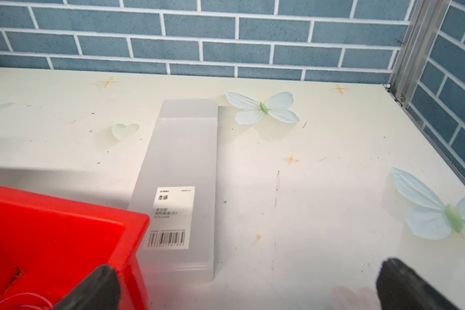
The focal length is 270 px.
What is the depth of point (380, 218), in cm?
26.1
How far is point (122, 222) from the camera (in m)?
0.151
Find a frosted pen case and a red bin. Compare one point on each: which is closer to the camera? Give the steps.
Frosted pen case: pixel (181, 160), depth ~ 27.5 cm
Red bin: pixel (40, 201), depth ~ 15.7 cm
Comparison: 15.7 < 27.5
Closer: red bin
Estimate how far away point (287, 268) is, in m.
0.217
